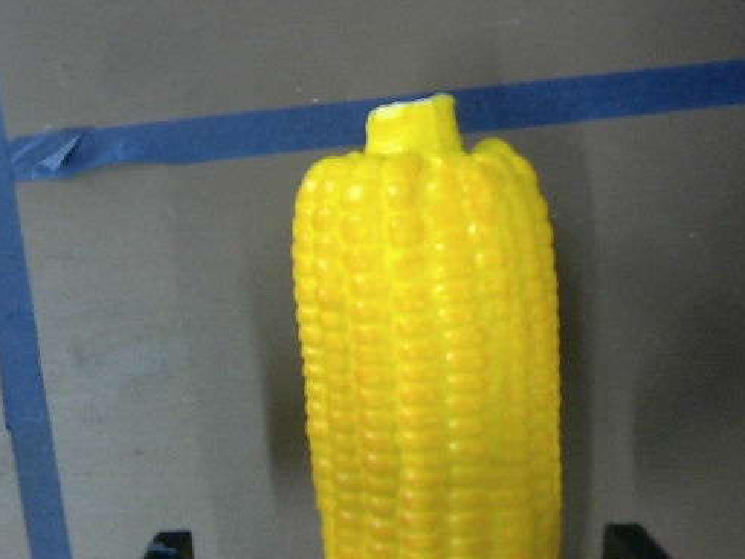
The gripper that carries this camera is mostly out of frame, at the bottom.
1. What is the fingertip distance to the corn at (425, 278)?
~7.1 cm
